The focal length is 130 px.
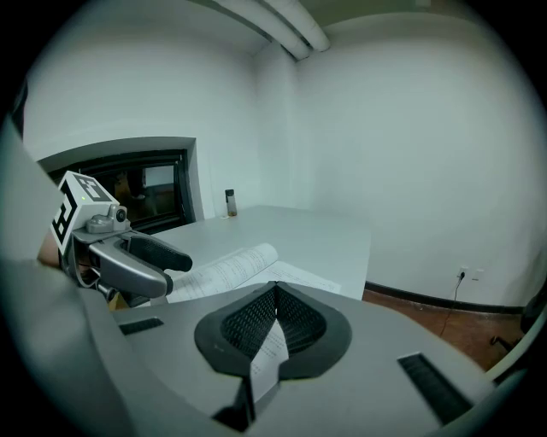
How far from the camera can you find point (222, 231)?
617mm

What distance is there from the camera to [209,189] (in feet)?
2.931

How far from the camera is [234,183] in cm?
105.5

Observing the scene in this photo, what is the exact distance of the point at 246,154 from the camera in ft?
3.582

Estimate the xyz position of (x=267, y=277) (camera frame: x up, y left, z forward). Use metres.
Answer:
(-0.132, 0.019, 0.283)

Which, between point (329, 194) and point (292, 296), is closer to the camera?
point (292, 296)

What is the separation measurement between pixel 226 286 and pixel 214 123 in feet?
3.710

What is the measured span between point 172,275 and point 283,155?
41.85 inches

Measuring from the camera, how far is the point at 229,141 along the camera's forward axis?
0.942 m

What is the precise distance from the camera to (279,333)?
6.21 inches

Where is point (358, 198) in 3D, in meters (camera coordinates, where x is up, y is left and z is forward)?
(0.174, -0.649, 0.911)

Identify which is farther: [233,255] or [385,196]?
[385,196]

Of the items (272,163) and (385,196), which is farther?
(272,163)

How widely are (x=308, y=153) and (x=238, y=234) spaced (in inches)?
37.99

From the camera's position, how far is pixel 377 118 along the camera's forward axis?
64.5 centimetres

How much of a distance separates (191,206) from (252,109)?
109.5cm

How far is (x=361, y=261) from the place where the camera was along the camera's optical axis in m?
0.320

